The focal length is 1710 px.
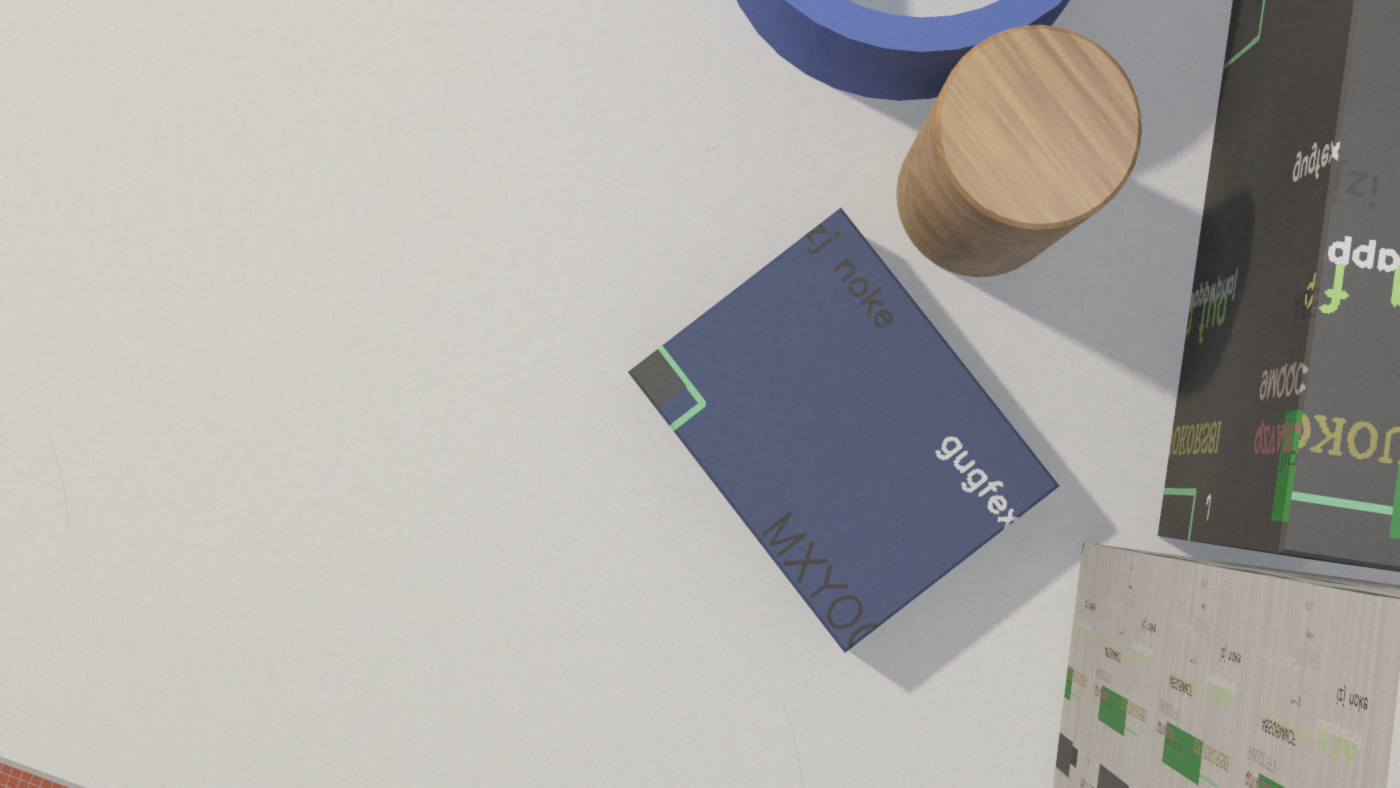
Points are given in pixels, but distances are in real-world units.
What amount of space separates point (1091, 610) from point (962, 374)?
6.1 centimetres

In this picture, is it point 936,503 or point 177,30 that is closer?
point 936,503

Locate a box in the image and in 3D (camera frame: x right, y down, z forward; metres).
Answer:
(843, 429), at (0.033, 0.008, 0.392)

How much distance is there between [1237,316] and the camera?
370 millimetres

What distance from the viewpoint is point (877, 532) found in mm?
391

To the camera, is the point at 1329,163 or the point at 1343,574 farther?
the point at 1343,574

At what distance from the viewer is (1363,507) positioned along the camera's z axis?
1.044ft

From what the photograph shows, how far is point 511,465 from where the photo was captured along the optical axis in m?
0.41

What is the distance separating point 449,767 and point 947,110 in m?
0.20

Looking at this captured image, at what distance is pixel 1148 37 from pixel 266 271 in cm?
22.2

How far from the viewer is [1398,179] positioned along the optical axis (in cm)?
32.1

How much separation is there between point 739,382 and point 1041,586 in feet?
0.29

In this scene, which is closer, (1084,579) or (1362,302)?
(1362,302)

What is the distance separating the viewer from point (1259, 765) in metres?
0.26

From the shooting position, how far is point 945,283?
1.360 ft

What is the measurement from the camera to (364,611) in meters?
0.41

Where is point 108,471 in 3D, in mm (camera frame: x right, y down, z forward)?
(-144, 19, 416)

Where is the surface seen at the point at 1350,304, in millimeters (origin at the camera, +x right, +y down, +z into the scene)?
(122, -17, 320)
